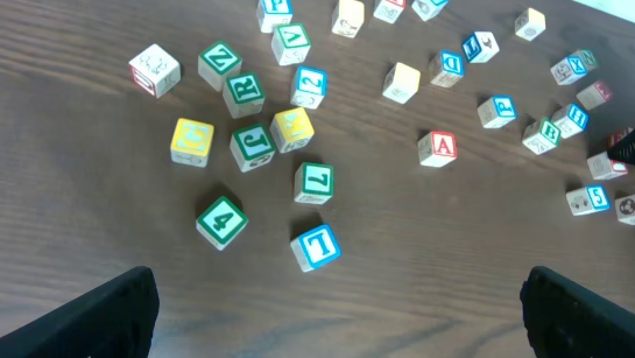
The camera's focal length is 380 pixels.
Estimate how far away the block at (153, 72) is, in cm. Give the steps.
Actual size ~ 4.0 cm
Edge pixels: (140, 86), (169, 56)
Size in pixels = sqrt((169 - 140)**2 + (86 - 56)**2) = 42 px
Depth = focal length * actual size / size in pixels = 380 * 4.0 / 42 = 36.2 cm
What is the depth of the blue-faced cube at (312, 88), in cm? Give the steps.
Actual size ~ 3.4 cm
Edge pixels: (292, 83), (325, 92)
Size in pixels = sqrt((325 - 292)**2 + (92 - 83)**2) = 34 px
Depth = focal length * actual size / size in pixels = 380 * 3.4 / 34 = 38.0 cm
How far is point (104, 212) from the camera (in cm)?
30.8
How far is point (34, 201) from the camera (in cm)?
29.4
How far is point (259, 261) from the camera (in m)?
0.33
